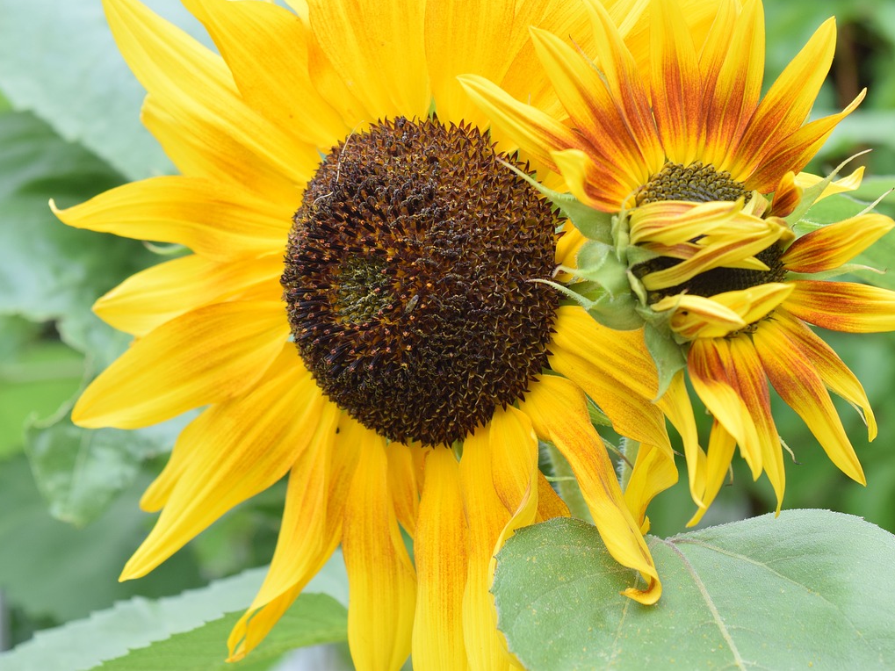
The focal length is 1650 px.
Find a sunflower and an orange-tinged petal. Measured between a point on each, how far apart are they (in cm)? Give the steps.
Sunflower: pixel (709, 213), depth ≈ 31.3 cm
Orange-tinged petal: pixel (303, 527), depth ≈ 38.9 cm
Difference across the image ≈ 11.3 cm
Depth difference = 38.9 − 31.3 = 7.6 cm
Distance = √(difference across the image² + depth difference²) = √(11.3² + 7.6²) = 13.6 cm
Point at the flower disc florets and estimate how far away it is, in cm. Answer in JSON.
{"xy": [421, 279], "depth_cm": 37.0}
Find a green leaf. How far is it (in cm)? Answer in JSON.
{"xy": [717, 598], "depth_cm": 33.7}
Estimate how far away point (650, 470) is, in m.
0.359
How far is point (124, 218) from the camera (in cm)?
39.8
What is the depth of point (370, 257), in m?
0.378
